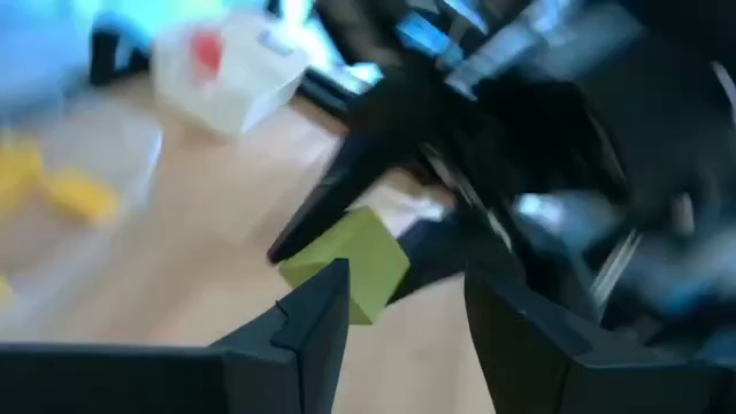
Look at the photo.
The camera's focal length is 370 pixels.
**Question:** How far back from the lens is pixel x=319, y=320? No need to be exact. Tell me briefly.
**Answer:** I'd say 7 cm.

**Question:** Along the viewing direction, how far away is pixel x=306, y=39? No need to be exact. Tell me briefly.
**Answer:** 59 cm from the camera.

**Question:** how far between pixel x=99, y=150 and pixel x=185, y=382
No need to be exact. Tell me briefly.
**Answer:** Estimated: 43 cm.

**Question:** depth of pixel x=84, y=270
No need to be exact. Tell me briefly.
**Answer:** 30 cm or so.

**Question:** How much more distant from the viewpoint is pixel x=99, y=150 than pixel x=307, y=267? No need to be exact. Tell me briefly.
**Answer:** About 25 cm.

